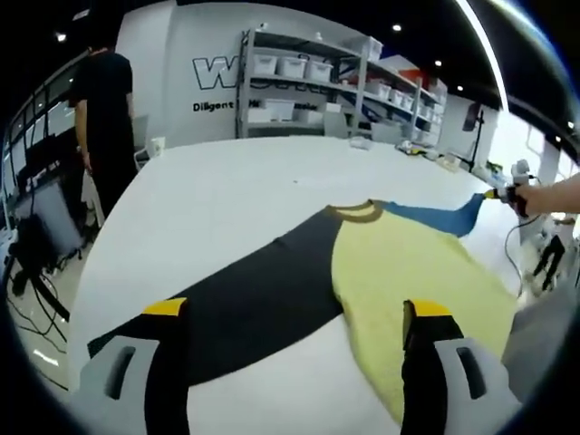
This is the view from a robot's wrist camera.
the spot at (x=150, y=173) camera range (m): 0.49
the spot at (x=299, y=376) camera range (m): 0.13
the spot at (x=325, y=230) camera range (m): 0.32
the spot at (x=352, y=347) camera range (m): 0.16
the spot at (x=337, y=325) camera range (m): 0.18
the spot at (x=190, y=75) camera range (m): 1.64
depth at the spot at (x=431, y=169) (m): 0.87
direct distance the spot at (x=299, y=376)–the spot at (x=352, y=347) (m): 0.06
